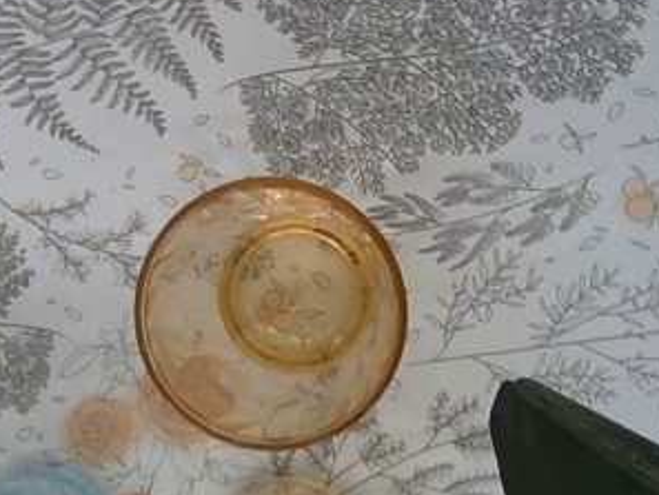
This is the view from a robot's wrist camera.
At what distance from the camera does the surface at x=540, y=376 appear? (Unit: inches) roughly 13.7 in
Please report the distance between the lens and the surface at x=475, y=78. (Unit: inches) roughly 13.7 in
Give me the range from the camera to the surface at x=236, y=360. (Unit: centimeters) roughly 33.4 cm
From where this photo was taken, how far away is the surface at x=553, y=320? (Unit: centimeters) roughly 34.8 cm
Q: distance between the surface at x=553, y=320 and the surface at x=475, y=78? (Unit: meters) roughly 0.098 m
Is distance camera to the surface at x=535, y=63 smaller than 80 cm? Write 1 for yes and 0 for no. 1
